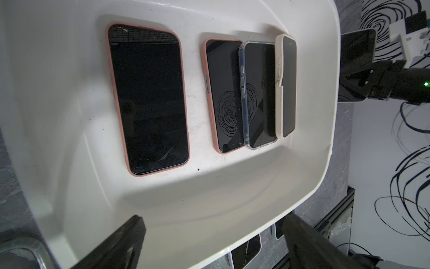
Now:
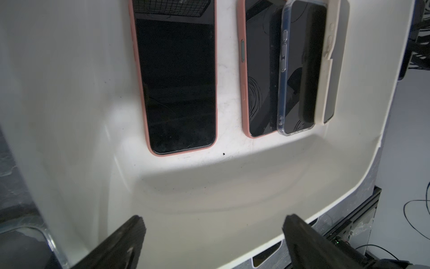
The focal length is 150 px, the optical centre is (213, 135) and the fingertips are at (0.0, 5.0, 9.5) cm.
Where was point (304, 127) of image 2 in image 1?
[269, 141]
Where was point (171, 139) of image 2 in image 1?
[148, 161]
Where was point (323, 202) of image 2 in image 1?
[289, 204]
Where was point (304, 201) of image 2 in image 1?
[274, 204]
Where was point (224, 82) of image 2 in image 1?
[194, 109]
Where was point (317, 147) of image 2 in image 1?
[284, 157]
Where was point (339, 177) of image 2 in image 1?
[302, 181]
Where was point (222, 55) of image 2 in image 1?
[190, 88]
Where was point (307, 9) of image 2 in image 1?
[261, 48]
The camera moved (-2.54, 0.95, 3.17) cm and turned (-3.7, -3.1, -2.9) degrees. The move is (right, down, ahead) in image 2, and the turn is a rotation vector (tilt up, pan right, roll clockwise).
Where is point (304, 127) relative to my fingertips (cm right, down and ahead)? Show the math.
Same point in image 1: (269, 141)
Lens distortion: small
Corrected for the turn = (269, 141) rotated by (3.7, 3.1, 2.9) degrees = (278, 134)
Disparity in x = 278 - 304 = -26 px
Pixels from centre = 278 - 213 = 65 px
Depth = (focal length · move right - pixels from centre · move ahead) / disparity = (150 · (-2.54) - 65 · 3.17) / (-26) = (-381 - 206.05) / (-26) = -587.05 / (-26) = 22.6 cm
Right of the camera = (x - centre x) · depth / focal length = (304 - 213) · 22.6 / 150 = 13.7 cm
Down from the camera = (y - centre y) · depth / focal length = (127 - 135) · 22.6 / 150 = -1.2 cm
From the fingertips = (right, down, depth) - fingertips = (13.7, -1.2, 22.6) - (0.0, 5.0, 9.5) = (13.7, -6.2, 13.1) cm
Between the fingers? no
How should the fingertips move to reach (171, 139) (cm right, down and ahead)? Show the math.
Same point in image 1: (148, 161)
Lens distortion: small
Corrected for the turn = (148, 161) rotated by (3.7, 3.1, 2.9) degrees = (157, 148)
Disparity in x = 157 - 171 = -14 px
Pixels from centre = 157 - 213 = -56 px
Depth = (focal length · move right - pixels from centre · move ahead) / disparity = (150 · (-2.54) - (-56) · 3.17) / (-14) = (-381 - (-177.52)) / (-14) = -203.48 / (-14) = 14.5 cm
Right of the camera = (x - centre x) · depth / focal length = (171 - 213) · 14.5 / 150 = -4.1 cm
Down from the camera = (y - centre y) · depth / focal length = (139 - 135) · 14.5 / 150 = 0.4 cm
From the fingertips = (right, down, depth) - fingertips = (-4.1, 0.4, 14.5) - (0.0, 5.0, 9.5) = (-4.1, -4.6, 5.0) cm
Between the fingers? no
